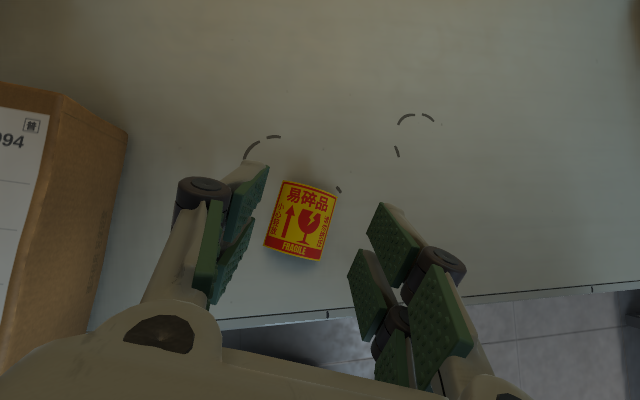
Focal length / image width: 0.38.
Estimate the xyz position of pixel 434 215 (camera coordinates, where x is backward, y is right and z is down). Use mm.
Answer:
(-210, 93, 13)

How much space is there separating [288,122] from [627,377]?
204.9cm

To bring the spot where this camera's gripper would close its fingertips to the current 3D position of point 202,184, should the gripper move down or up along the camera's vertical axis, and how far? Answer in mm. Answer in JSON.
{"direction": "up", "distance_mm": 24}

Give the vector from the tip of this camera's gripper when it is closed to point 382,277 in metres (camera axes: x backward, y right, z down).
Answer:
(0.002, 0.035, 0.018)

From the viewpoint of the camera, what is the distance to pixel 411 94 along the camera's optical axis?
216 mm

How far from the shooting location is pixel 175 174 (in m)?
0.181

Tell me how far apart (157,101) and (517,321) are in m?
1.546

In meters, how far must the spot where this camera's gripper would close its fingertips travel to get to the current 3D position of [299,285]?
0.075

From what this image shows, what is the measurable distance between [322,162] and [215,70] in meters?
0.104

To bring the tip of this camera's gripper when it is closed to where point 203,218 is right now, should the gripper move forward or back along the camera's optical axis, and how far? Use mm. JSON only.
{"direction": "back", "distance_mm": 62}

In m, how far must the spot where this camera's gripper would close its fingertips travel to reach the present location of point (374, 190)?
0.094

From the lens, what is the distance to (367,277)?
12.6cm

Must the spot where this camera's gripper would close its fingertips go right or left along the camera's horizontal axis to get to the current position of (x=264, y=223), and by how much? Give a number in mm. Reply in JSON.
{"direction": "left", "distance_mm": 36}

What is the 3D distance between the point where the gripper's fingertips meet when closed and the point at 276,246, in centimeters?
6.0

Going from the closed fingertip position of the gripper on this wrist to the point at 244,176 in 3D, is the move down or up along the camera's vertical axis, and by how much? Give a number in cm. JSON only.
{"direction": "up", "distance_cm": 2.9}

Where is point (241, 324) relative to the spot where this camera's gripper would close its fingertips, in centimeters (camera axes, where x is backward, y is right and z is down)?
(-5.2, -5.0, 6.7)

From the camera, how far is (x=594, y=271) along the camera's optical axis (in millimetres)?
232

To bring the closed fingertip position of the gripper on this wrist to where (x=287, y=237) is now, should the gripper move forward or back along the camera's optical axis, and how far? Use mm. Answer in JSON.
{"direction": "forward", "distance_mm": 52}

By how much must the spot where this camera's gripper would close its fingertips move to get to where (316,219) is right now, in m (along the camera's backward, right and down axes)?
(-0.057, 0.002, -0.006)

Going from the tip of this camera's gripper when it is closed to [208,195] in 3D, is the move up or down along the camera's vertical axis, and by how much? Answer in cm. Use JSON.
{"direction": "up", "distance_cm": 2.1}
